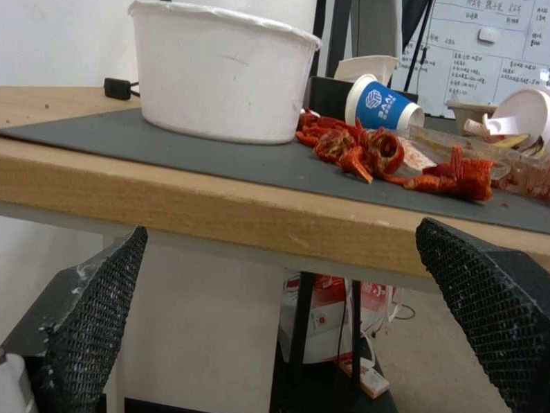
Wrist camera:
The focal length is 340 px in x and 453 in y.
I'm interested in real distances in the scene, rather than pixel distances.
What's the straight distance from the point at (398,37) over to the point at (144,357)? 1.312 meters.
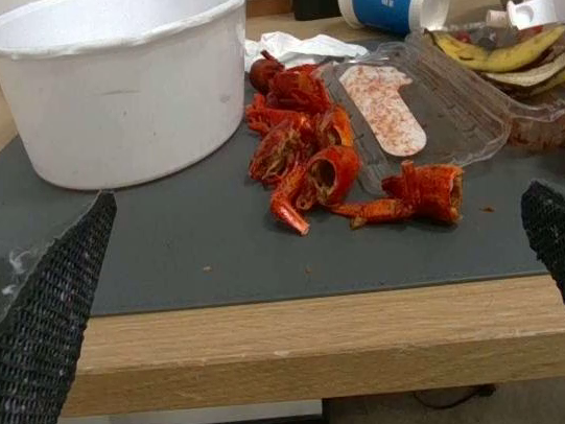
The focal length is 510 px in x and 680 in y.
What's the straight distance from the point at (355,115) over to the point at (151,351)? 0.231 meters.
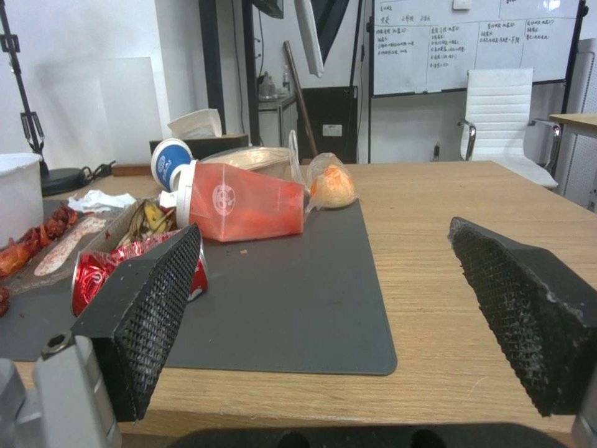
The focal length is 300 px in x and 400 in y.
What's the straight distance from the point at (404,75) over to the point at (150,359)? 2.659 meters.
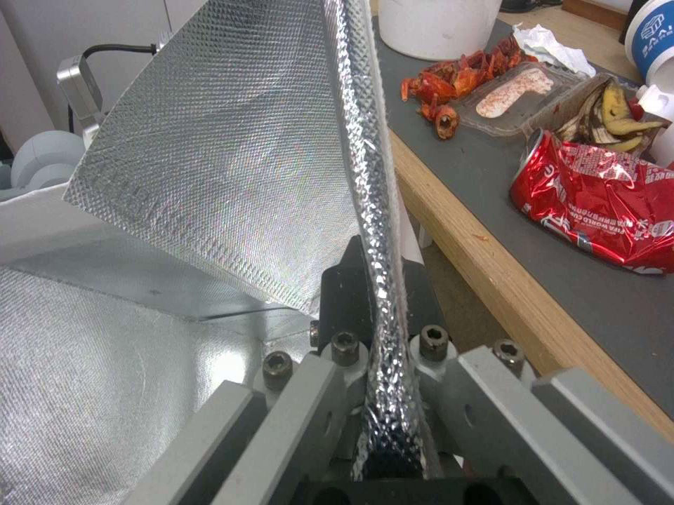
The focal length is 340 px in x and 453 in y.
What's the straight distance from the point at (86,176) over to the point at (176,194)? 0.034 meters.
